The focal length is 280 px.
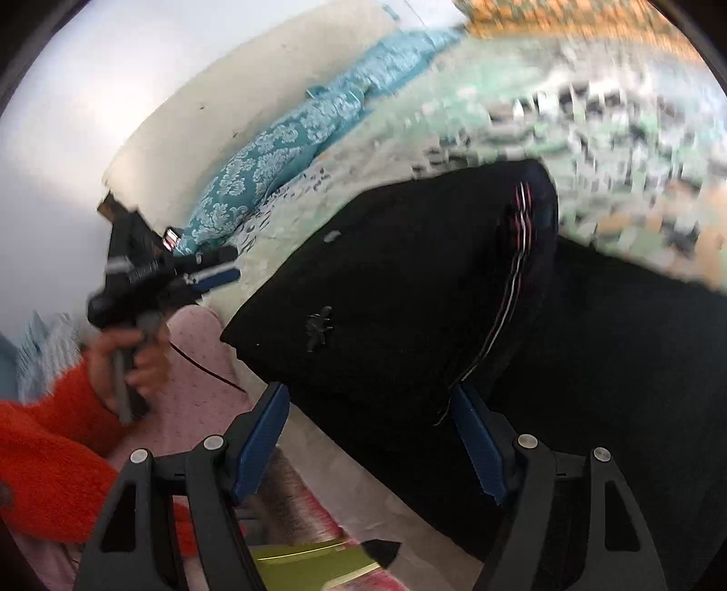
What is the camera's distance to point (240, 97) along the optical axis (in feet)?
2.312

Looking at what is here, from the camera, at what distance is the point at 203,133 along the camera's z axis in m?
0.691

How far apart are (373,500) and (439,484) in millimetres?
46

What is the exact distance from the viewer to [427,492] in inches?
4.93

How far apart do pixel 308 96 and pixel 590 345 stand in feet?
3.913

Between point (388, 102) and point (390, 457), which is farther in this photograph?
point (388, 102)

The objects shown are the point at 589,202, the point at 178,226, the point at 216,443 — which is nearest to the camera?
the point at 216,443

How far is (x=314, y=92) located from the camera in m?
0.838

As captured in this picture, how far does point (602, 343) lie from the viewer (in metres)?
0.107

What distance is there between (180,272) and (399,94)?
2.406 feet

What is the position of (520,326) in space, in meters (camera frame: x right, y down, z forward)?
(0.086, 0.008, 0.138)

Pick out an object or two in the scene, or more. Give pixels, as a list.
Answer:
- black pants (409, 291)

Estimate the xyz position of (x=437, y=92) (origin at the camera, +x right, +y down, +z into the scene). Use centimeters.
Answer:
(15.6, -48.6, 45.8)

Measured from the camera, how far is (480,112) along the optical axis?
0.328m

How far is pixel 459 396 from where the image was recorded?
0.103 meters

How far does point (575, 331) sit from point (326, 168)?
564 millimetres

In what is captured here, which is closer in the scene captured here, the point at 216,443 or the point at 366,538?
the point at 216,443

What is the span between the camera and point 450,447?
13.1 cm
